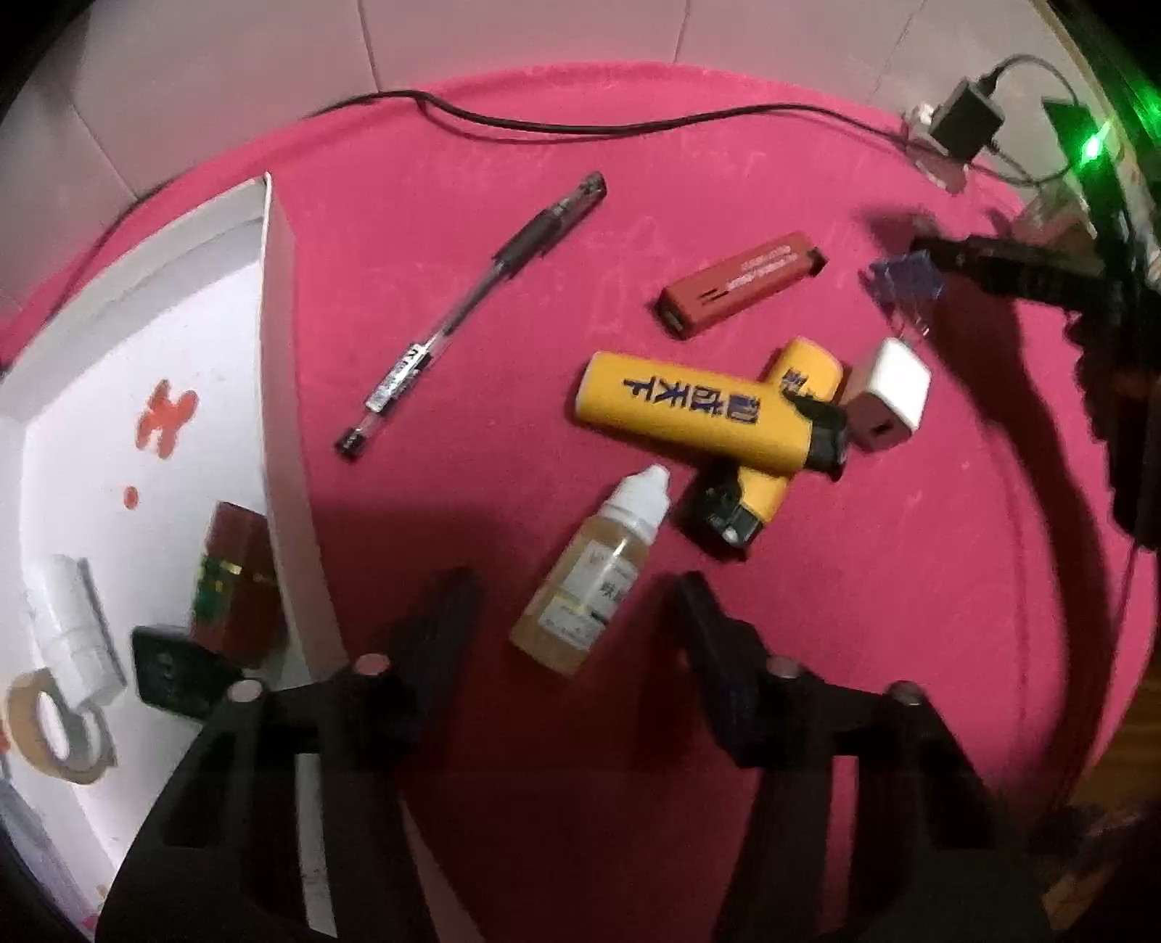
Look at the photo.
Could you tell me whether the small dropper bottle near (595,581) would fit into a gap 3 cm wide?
Yes

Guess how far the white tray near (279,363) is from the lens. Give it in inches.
Somewhere near 4.4 in.

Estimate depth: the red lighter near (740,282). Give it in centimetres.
Around 14.0 cm.

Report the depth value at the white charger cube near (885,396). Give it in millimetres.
Somewhere near 118 mm.

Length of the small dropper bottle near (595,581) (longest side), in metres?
close to 0.062 m

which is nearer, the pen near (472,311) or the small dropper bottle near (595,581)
The small dropper bottle is the nearer one.

